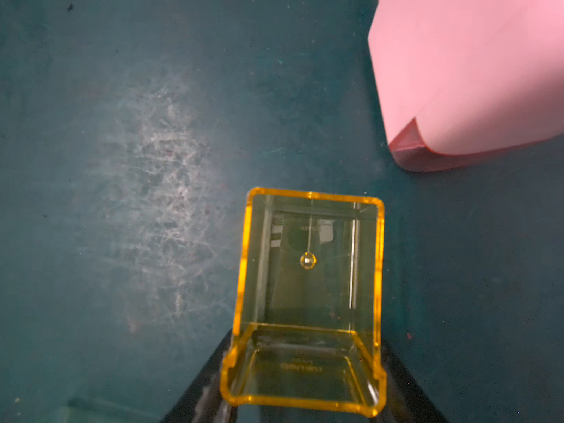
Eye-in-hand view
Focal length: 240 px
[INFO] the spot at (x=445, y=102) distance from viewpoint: 6.4 centimeters
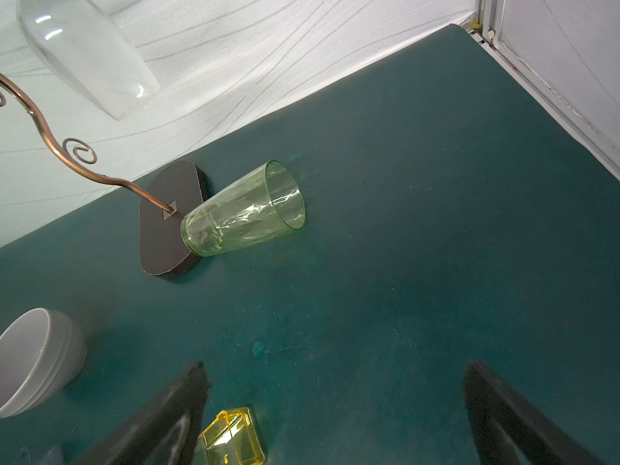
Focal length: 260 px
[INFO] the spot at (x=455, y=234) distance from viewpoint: 25.7 centimeters
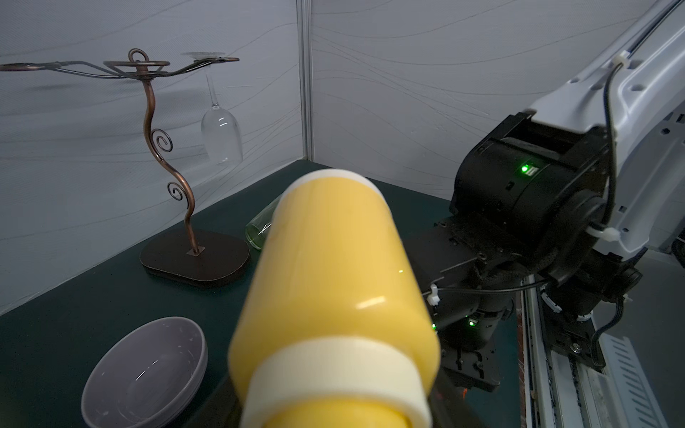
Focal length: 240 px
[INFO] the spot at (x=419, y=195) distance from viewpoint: 73.3 centimeters
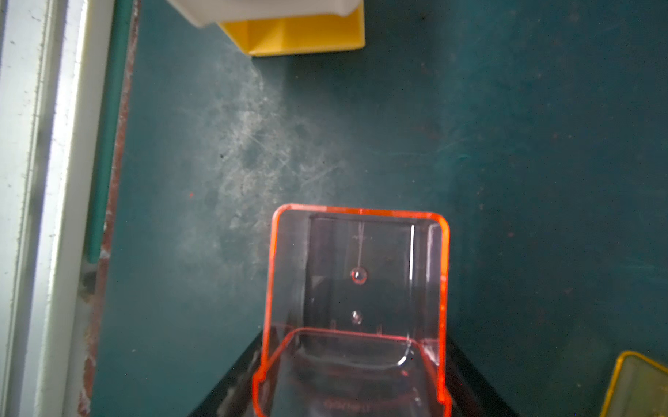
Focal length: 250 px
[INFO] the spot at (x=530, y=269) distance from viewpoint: 9.2 centimeters
